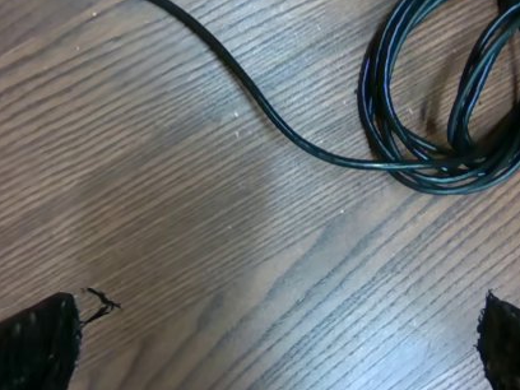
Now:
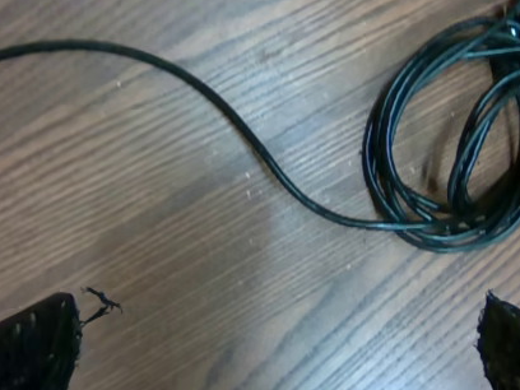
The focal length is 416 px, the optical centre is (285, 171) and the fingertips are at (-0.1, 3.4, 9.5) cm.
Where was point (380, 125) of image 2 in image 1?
[378, 62]
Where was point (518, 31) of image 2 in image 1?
out of view
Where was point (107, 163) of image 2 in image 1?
[85, 101]
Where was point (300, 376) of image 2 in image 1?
[292, 321]
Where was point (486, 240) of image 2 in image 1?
[485, 182]
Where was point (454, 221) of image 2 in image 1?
[453, 162]
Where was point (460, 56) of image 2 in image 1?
out of view
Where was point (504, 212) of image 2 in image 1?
[505, 153]
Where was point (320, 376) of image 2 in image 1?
[312, 321]
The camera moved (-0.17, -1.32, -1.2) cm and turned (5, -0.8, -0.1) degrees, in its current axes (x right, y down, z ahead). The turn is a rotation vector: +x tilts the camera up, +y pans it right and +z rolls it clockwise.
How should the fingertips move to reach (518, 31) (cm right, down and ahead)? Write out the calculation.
In image 1: out of view, so can't triangulate
Depth ≈ 23.4 cm
Right of the camera ≈ 13.2 cm
Down from the camera ≈ -8.0 cm
From the fingertips = (right, down, depth) − fingertips = (13.2, -8.0, 23.4) − (-0.1, 3.4, 9.5) = (13.3, -11.4, 13.9) cm
Between the fingers? no
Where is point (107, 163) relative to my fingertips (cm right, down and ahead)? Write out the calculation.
In image 1: (85, 101)
Lens distortion: small
Corrected for the turn = (85, 101) rotated by (-5, 0.8, 0.1) degrees = (94, 138)
Disparity in y = 138 − 163 = -25 px
Pixels from centre = 138 − 171 = -33 px
Depth = (focal length × move down − pixels from centre × move ahead) / disparity = (416 × (-1.32) − (-33) × (-1.2)) / (-25) = (-549.12 − 39.6) / (-25) = -588.72 / (-25) = 23.5 cm
Right of the camera = (x − centre x) × depth / focal length = (107 − 285) × 23.5 / 416 = -10.1 cm
Down from the camera = (y − centre y) × depth / focal length = (163 − 171) × 23.5 / 416 = -0.5 cm
From the fingertips = (right, down, depth) − fingertips = (-10.1, -0.5, 23.5) − (-0.1, 3.4, 9.5) = (-10.0, -3.9, 14.0) cm
Between the fingers? no
